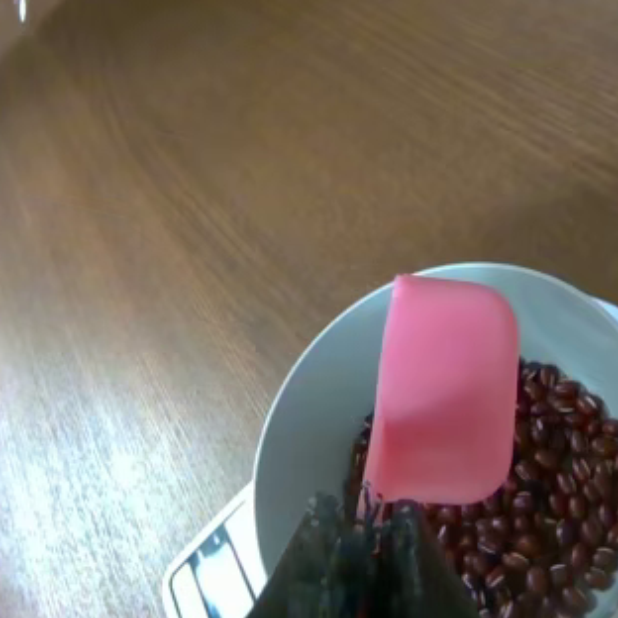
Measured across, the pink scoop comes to 0.021m.
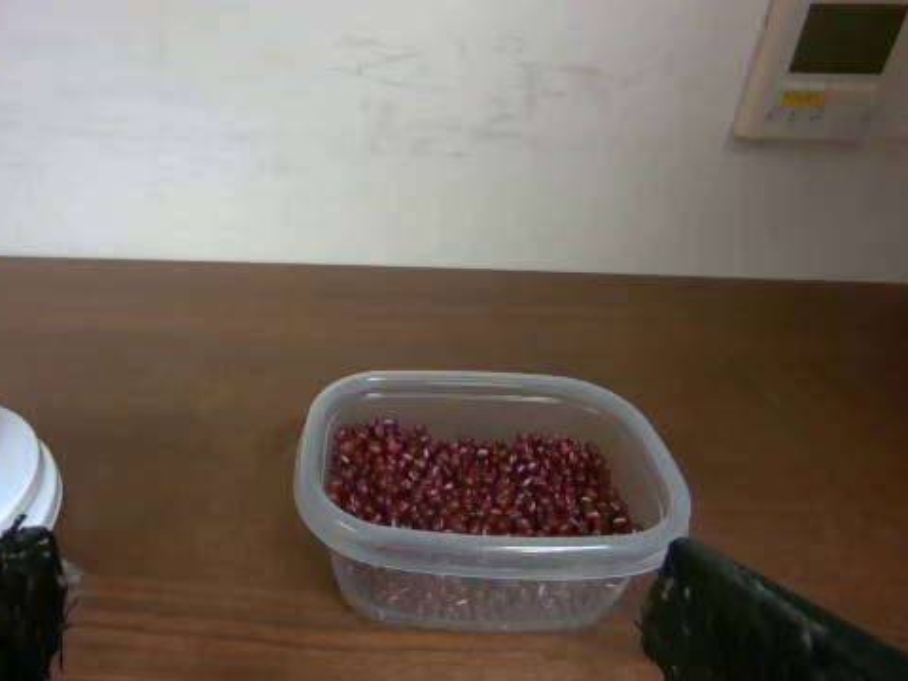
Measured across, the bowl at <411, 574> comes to 0.157m.
